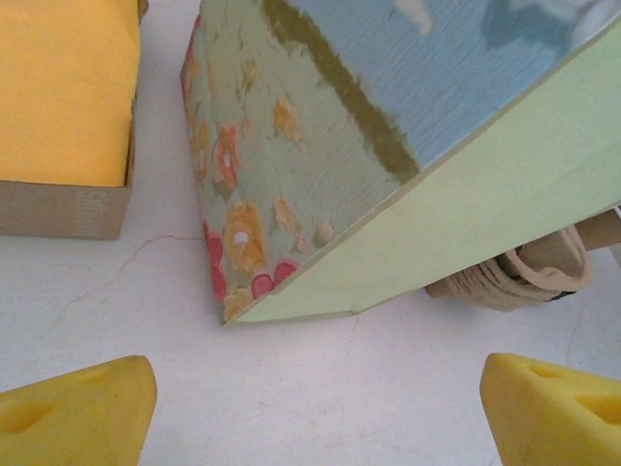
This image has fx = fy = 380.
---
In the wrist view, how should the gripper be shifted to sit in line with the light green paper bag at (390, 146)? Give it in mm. Right by 25 mm, then up by 42 mm
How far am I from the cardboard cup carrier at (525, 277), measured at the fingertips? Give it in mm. 223 mm
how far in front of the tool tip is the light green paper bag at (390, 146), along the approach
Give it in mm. 61 mm
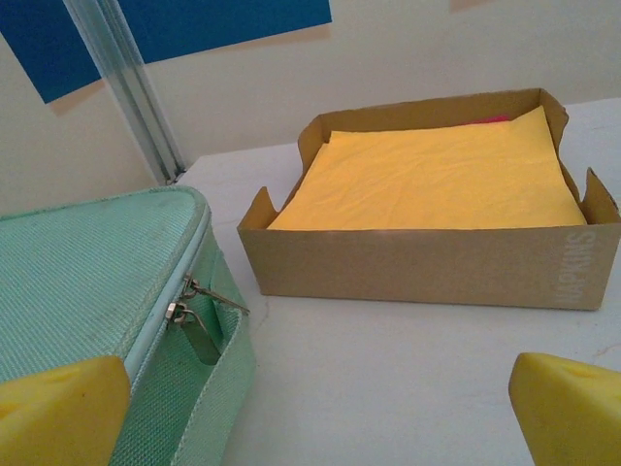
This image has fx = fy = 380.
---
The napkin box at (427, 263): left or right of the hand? Right
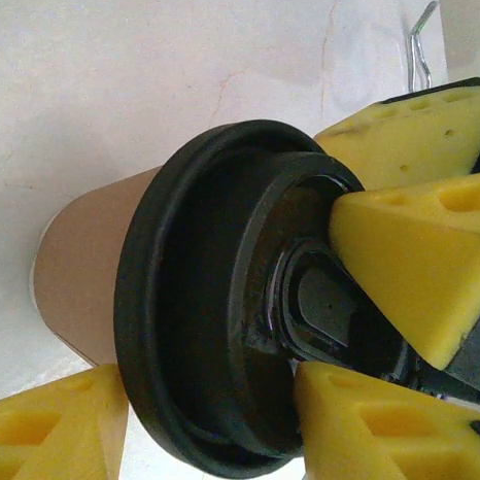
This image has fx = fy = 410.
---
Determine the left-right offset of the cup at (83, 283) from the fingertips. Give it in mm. Left by 35 mm
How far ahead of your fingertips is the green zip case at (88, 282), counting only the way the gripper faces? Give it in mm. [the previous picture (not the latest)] 77 mm
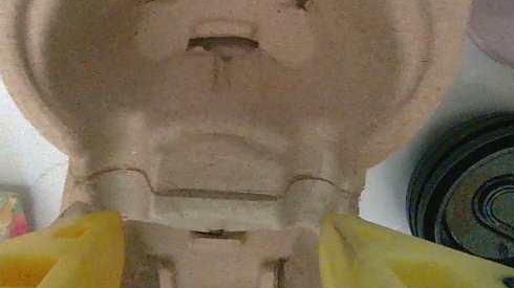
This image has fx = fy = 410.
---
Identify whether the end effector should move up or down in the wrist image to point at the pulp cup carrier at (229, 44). Up
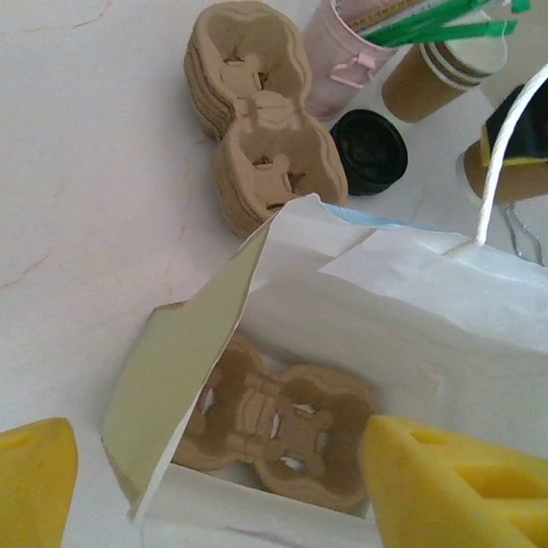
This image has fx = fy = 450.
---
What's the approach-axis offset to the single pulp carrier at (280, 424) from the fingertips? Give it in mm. 231 mm
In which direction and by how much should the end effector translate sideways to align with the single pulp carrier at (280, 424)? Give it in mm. Right by 57 mm
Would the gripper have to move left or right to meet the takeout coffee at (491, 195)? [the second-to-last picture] Right
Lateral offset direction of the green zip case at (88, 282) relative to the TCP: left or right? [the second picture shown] Left
